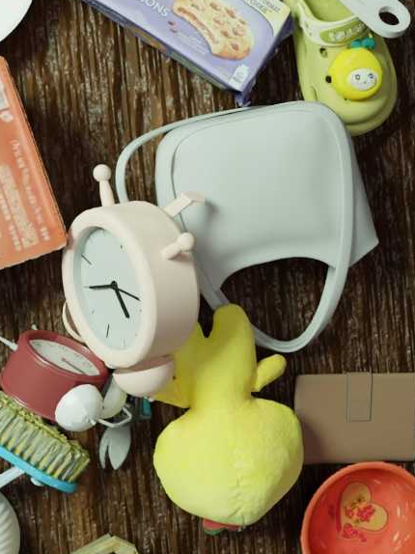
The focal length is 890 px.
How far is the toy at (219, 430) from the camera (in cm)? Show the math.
Edges: (228, 304), (229, 530)
Actual size ≈ 19.8 cm
Size in pixels = √((229 − 228)² + (530 − 304)²) = 226 px
Distance from the camera = focal length × actual size ÷ size in pixels = 890 × 19.8 ÷ 226 = 78.0 cm
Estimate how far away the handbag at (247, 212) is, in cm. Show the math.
Edges: (139, 136), (315, 338)
Actual size ≈ 24.1 cm
Size in pixels = √((315 − 139)² + (338 − 136)²) = 268 px
Distance from the camera = focal length × actual size ÷ size in pixels = 890 × 24.1 ÷ 268 = 80.0 cm
